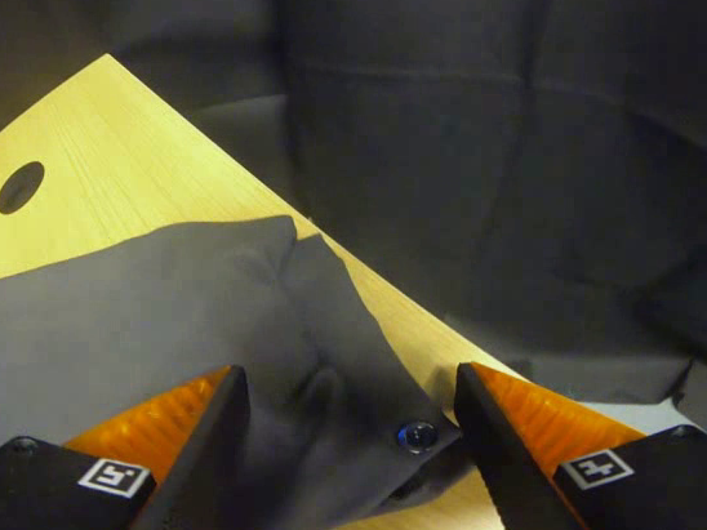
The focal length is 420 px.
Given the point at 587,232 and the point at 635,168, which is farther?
the point at 587,232

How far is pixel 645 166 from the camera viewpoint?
0.334 m

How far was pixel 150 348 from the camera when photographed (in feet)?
0.586

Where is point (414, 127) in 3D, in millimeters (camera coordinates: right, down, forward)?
(65, -161, 404)

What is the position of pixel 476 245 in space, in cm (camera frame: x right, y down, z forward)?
(15.0, -2.3, 48.7)

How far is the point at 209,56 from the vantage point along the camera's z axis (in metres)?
0.370

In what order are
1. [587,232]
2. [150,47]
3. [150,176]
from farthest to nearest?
[587,232]
[150,47]
[150,176]

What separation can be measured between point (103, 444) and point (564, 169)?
1.443 ft

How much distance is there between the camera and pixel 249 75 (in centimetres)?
41.6

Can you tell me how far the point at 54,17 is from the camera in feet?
0.716

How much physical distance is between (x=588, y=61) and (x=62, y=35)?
19.07 inches

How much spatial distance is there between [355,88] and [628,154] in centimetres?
29.6

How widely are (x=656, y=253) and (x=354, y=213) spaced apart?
381mm

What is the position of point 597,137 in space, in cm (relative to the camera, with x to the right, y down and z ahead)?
(24.4, -13.1, 33.8)

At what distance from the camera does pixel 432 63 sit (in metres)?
0.341

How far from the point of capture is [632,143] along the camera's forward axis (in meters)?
0.324

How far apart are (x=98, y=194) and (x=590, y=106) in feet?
1.395

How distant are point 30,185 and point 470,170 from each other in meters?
0.424

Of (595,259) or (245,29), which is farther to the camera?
(595,259)

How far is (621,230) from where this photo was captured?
40.0 cm

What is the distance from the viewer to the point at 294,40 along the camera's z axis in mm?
372

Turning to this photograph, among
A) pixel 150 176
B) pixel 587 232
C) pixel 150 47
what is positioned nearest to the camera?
pixel 150 176

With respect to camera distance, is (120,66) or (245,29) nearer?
(120,66)
